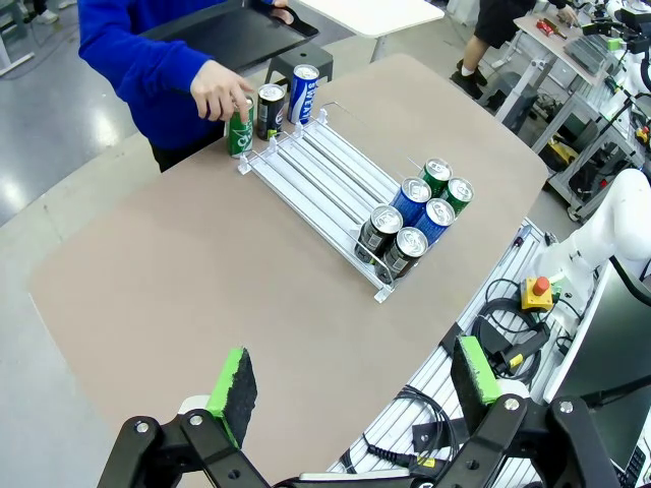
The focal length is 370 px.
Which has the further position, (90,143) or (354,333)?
(90,143)

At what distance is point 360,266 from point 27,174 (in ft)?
6.521

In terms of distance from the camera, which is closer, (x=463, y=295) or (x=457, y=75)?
(x=463, y=295)

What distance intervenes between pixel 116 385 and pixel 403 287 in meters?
0.521

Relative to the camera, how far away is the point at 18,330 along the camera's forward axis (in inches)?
46.86

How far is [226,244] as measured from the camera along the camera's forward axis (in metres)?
0.630

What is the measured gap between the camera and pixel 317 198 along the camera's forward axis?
0.706 m

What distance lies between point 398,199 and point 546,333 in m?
0.547

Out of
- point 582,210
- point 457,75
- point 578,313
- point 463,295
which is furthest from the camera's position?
point 457,75

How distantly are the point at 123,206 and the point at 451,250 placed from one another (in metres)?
0.647

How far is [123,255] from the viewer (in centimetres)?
58.2

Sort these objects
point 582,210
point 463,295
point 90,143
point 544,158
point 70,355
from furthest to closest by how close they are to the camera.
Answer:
point 544,158, point 582,210, point 90,143, point 463,295, point 70,355

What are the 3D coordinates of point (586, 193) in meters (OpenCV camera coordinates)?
(1.765, -0.373, 2.035)

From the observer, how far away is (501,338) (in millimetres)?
797

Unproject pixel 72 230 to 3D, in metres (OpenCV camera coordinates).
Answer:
(-1.198, -0.088, 1.463)

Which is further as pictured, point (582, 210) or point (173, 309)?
point (582, 210)

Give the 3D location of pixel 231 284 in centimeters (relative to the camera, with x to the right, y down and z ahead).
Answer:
(-15.6, 5.9, 60.0)

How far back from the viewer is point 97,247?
0.576 metres

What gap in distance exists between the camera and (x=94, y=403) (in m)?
0.463

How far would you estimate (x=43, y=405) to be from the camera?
108.7 cm

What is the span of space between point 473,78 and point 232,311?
280.2cm

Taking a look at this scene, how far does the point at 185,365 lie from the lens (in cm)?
52.5

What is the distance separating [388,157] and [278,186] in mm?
266
